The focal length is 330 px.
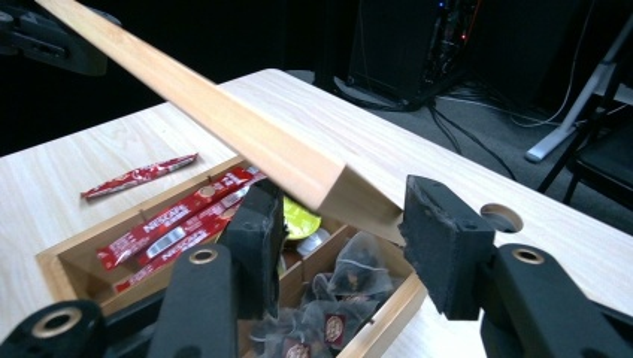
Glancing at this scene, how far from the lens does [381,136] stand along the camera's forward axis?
533 millimetres

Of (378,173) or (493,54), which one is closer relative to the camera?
(378,173)

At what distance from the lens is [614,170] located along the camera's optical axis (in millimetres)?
847

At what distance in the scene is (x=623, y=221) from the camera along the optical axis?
4.230ft

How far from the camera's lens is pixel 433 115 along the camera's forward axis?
186.6 centimetres

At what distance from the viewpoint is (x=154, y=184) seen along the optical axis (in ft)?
1.41

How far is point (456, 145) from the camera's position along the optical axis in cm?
165.3

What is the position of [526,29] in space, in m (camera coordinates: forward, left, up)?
(1.571, -1.026, 0.731)

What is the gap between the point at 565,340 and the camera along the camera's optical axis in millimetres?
46

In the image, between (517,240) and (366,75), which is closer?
(517,240)

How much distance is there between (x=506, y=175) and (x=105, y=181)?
1571mm

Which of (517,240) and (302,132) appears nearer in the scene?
(517,240)

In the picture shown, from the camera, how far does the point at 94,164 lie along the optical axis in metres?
0.46

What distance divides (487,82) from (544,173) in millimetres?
699

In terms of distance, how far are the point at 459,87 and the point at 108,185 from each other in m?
2.21

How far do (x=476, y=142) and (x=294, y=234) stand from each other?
166.1 cm

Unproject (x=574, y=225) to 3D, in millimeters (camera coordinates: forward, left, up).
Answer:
(396, -318, -58)

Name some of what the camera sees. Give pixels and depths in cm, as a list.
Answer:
- lid (226, 121): 8.8 cm
